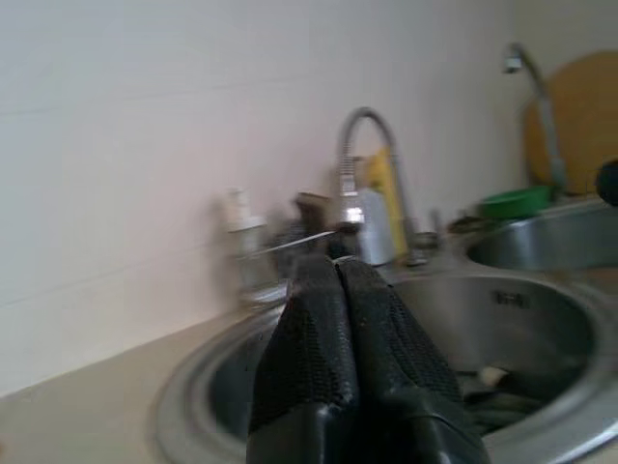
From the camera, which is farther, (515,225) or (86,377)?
(515,225)

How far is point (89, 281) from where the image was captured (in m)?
0.52

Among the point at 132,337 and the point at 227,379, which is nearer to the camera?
the point at 227,379

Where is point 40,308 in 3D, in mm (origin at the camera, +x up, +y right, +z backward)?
(-99, -347, -497)

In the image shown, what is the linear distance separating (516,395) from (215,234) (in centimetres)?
44.9

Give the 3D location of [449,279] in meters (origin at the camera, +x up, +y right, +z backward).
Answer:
(-0.067, 0.188, -0.541)

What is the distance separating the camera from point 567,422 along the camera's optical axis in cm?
22.2

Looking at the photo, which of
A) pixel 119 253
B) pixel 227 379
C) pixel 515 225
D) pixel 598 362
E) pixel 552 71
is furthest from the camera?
pixel 552 71

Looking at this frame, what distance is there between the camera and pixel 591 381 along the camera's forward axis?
0.825ft

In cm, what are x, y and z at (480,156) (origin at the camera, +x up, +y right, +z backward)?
(16.3, 36.5, -85.8)

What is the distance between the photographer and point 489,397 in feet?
1.55

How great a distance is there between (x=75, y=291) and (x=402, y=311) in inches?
21.83

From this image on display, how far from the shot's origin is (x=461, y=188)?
0.83m

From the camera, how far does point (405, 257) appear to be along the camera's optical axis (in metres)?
0.64

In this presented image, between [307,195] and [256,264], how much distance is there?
0.418ft

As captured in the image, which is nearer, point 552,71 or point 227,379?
point 227,379

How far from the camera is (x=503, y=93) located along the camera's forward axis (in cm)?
89.4

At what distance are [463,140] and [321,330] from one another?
0.86 metres

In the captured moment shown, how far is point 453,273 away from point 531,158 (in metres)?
0.52

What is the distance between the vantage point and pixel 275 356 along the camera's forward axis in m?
0.07

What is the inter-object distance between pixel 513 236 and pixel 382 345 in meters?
0.78

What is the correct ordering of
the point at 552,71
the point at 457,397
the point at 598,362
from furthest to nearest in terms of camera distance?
the point at 552,71
the point at 598,362
the point at 457,397

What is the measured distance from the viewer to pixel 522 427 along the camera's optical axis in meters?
0.23
